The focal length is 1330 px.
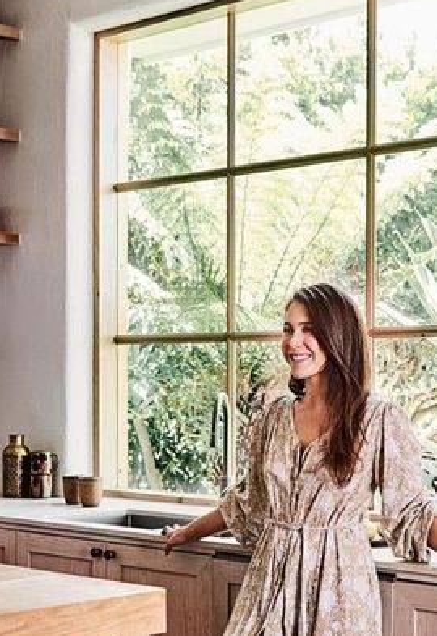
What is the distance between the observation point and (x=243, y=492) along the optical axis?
351cm

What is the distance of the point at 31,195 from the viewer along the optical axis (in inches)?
204

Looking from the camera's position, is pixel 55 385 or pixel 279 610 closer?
pixel 279 610

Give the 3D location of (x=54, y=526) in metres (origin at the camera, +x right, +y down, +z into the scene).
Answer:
(-0.52, 0.67, 4.21)

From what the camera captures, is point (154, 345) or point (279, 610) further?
point (154, 345)

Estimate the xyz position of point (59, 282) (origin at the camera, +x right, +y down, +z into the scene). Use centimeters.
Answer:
(-61, -13, 505)

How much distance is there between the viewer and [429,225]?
4.03 meters

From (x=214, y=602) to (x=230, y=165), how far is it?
5.18 feet

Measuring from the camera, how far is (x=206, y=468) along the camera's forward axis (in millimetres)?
4628

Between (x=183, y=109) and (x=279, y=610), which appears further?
(x=183, y=109)

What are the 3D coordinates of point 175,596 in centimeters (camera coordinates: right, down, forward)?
(-12, 81, 382)

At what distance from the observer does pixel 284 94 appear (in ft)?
14.6

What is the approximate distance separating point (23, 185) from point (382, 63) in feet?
5.49

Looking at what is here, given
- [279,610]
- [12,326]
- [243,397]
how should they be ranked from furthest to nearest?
1. [12,326]
2. [243,397]
3. [279,610]

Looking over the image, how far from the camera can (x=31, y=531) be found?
4289 mm

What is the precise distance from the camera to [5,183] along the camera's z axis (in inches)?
209

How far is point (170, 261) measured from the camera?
15.9 ft

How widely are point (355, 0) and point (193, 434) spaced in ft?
5.17

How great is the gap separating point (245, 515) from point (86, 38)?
2.32 metres

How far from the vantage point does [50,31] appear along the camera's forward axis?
514 cm

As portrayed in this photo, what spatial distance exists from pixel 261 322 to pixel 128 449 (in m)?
0.83

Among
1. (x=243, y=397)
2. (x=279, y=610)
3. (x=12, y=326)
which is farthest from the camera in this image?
(x=12, y=326)

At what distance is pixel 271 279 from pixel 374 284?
17.9 inches
